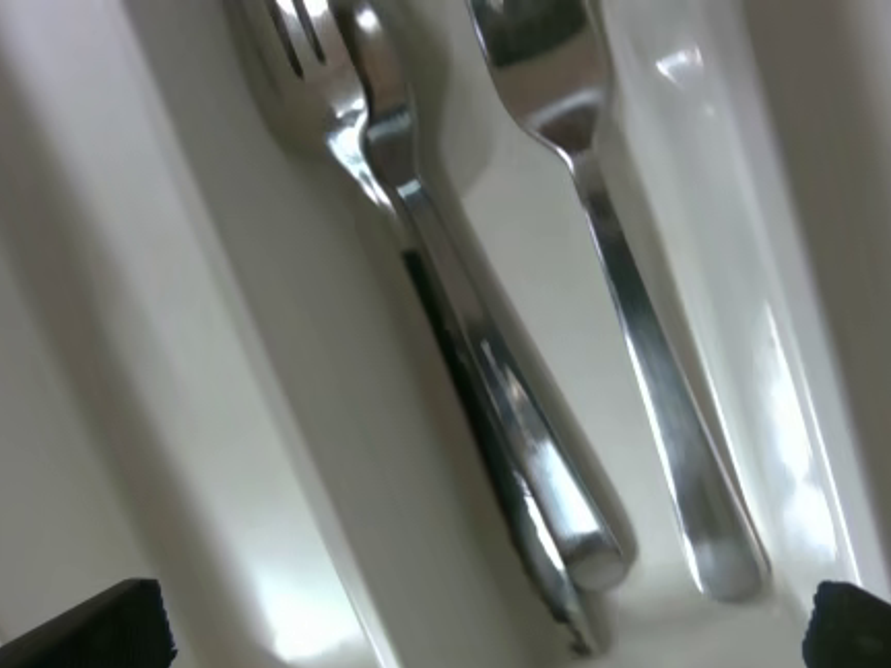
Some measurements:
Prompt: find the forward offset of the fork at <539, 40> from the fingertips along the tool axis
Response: around 0.102 m

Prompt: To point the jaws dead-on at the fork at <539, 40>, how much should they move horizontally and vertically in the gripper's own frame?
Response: right: 0.013 m, up: 0.076 m

